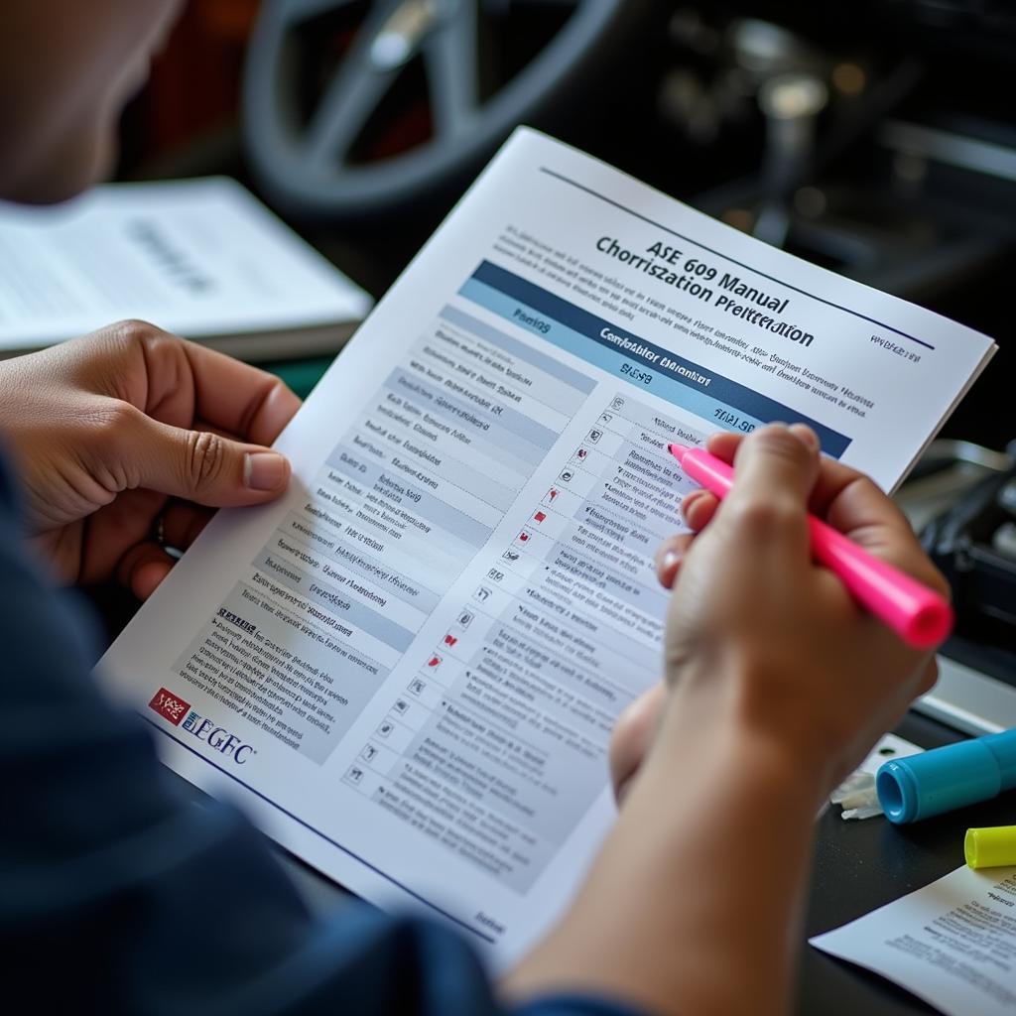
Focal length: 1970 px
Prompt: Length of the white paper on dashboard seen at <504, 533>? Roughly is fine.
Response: 0.28 meters

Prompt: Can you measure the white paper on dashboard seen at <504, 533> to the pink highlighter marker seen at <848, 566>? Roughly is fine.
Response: 0.15 meters

